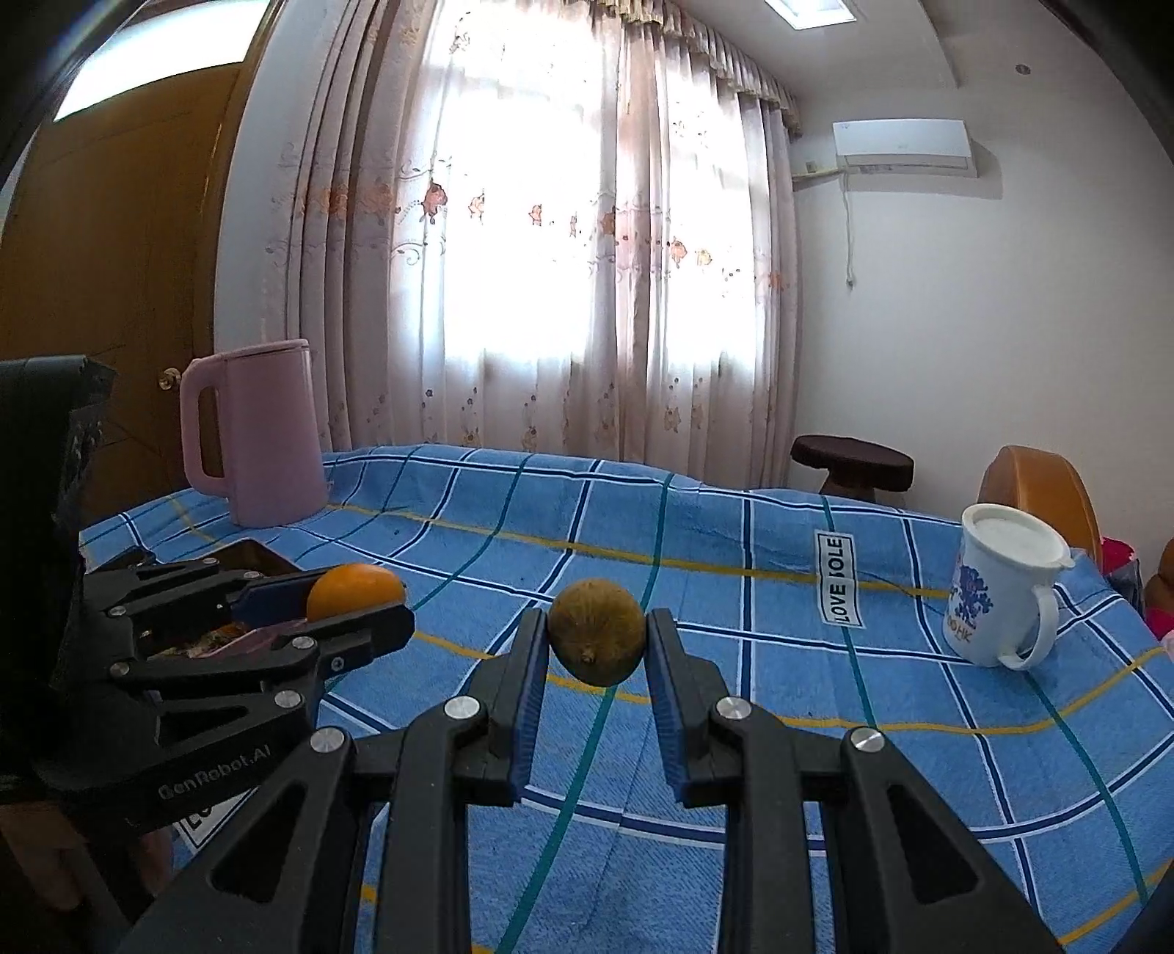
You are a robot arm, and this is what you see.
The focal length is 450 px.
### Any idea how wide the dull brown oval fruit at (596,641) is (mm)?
Just about 25 mm.

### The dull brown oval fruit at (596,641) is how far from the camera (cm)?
I'd estimate 10.7 cm.

